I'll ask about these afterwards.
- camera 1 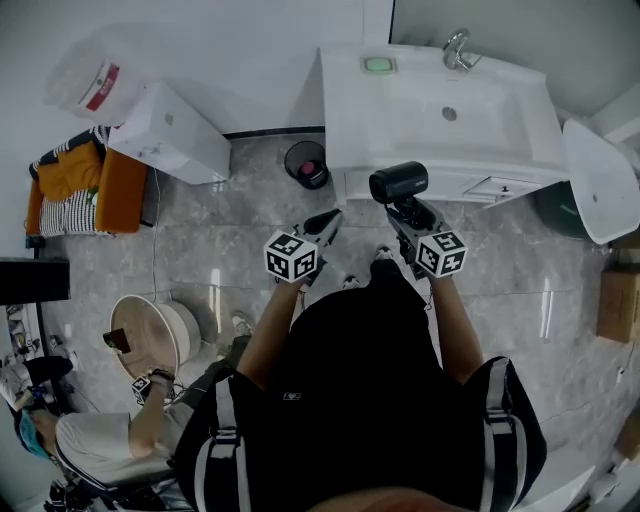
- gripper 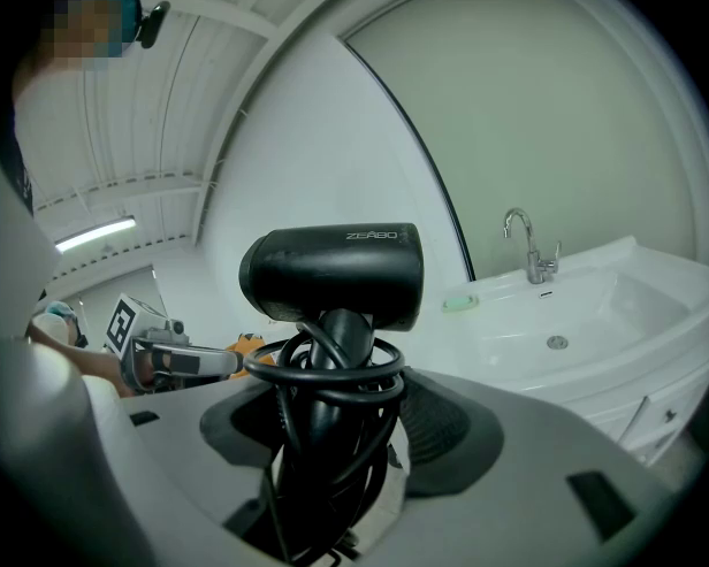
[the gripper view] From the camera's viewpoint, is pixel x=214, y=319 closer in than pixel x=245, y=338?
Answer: No
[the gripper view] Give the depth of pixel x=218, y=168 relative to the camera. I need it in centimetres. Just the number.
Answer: 147
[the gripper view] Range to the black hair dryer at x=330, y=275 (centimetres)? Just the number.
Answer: 10
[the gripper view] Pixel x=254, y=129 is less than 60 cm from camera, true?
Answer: No
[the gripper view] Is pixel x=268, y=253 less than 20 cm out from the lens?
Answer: Yes
